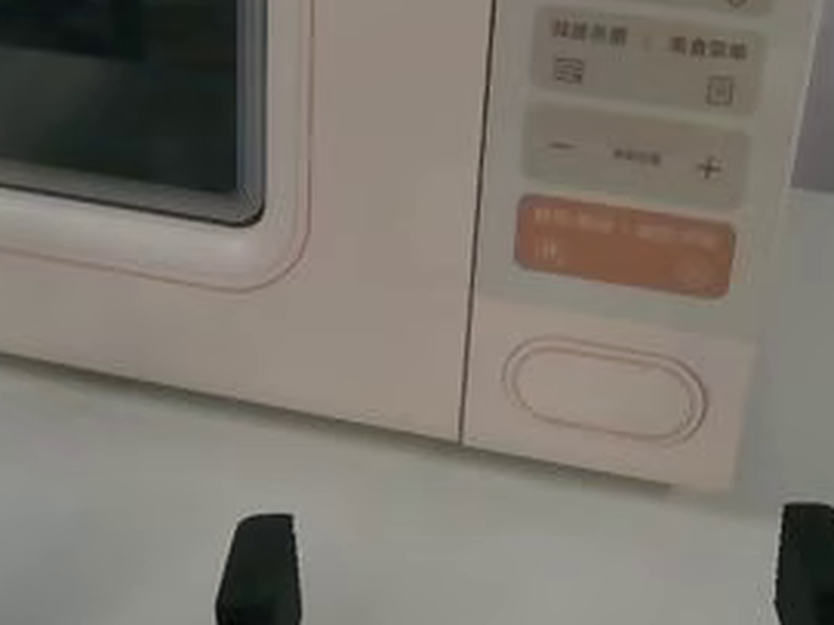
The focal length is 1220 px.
- measured depth of the button @ [577, 383]: 35 centimetres
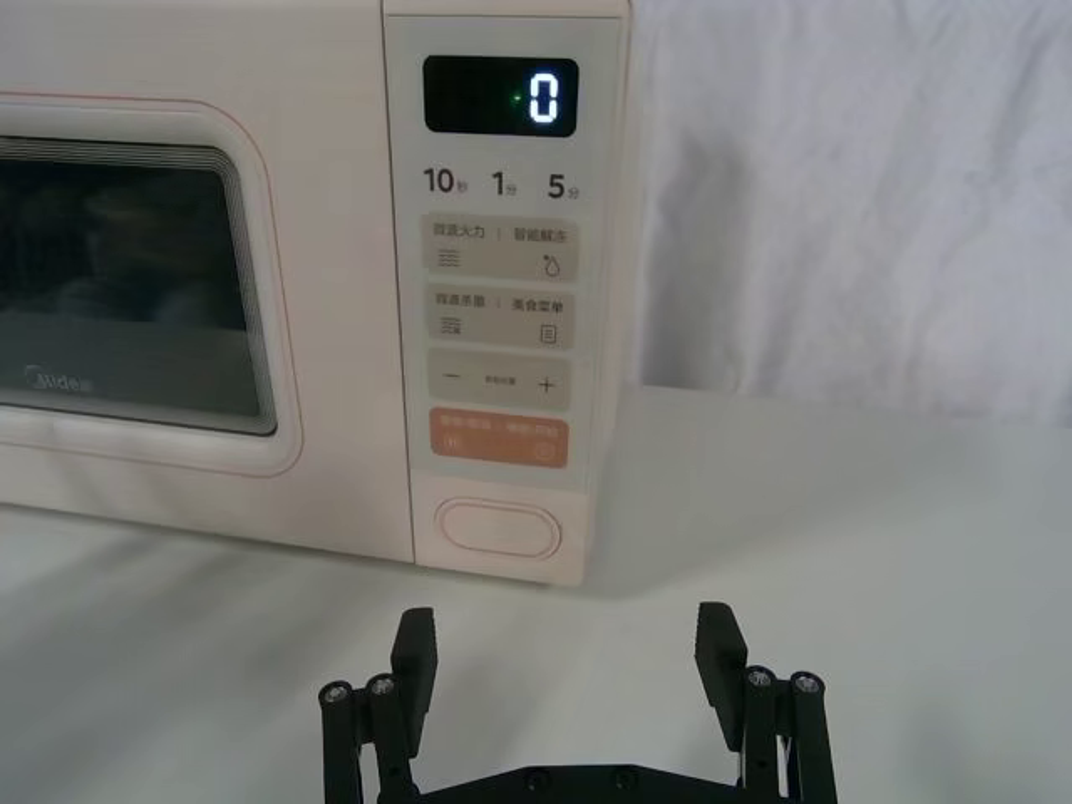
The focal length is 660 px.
- measured depth of the display @ [474, 92]: 22 centimetres
